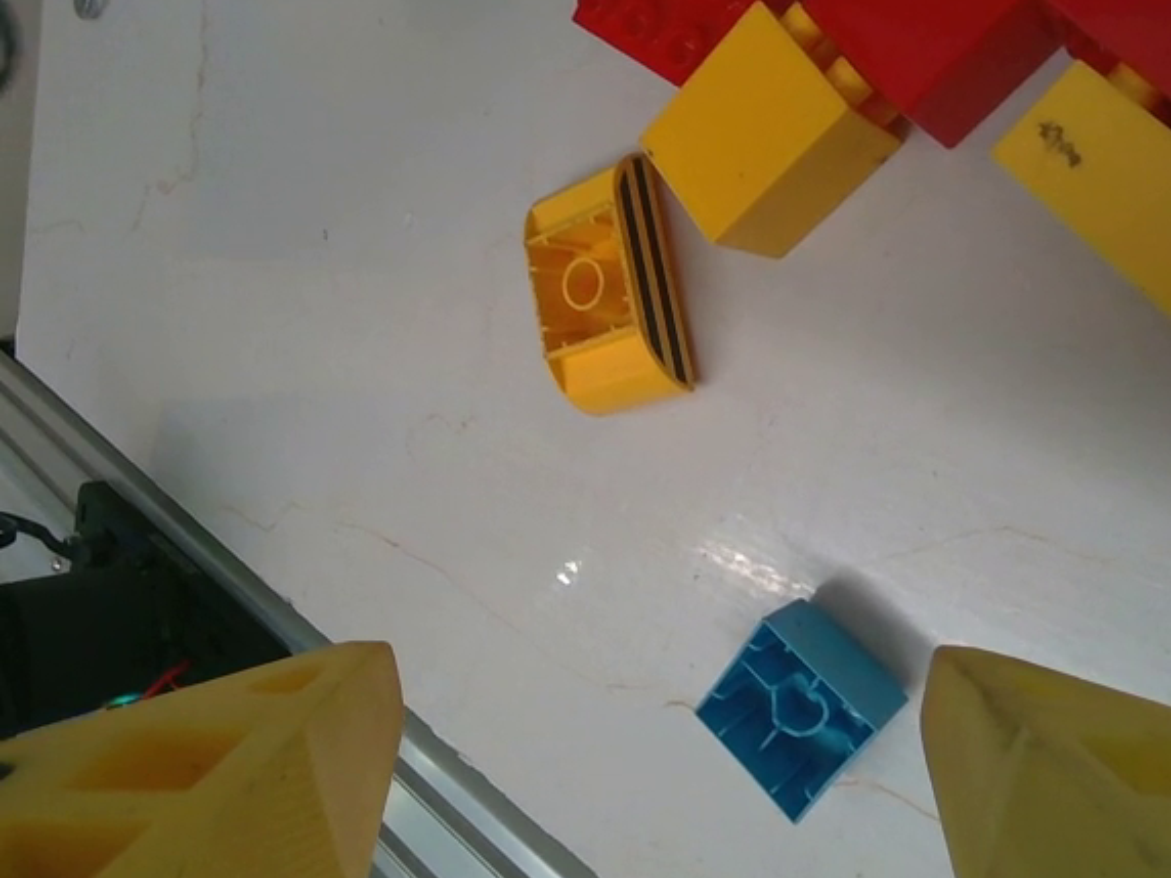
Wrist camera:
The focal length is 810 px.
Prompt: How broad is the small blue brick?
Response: ~3.1 cm

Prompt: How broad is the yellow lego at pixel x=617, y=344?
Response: ~3.6 cm

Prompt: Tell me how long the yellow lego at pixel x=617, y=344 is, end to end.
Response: ~5.8 cm

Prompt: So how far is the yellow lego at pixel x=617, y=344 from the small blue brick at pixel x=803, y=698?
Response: ~9.3 cm

